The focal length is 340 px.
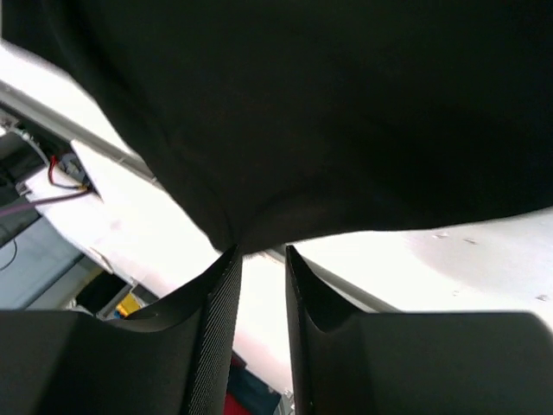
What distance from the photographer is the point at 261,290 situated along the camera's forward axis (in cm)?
40.6

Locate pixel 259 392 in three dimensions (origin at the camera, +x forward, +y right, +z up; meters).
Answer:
(0.906, -0.046, -0.485)

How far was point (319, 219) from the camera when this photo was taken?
0.231m

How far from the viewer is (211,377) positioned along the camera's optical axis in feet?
0.284

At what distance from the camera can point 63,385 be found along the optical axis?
0.033 m

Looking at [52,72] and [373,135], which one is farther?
[52,72]

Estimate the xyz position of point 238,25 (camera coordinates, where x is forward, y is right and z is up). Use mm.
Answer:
(166, -19, 93)

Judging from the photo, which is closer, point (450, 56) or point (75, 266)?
point (450, 56)

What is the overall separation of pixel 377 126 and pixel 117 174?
333mm

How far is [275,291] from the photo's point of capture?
0.383 metres

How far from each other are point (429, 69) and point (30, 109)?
47.5 cm

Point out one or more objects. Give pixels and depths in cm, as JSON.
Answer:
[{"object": "clothing", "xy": [328, 112], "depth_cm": 17.5}]

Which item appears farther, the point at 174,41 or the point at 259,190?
the point at 259,190

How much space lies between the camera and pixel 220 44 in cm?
17.9

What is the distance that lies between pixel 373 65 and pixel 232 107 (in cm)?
9.3

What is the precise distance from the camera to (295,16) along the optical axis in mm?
148

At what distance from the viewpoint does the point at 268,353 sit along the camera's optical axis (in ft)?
1.991

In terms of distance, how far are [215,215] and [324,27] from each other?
0.203m
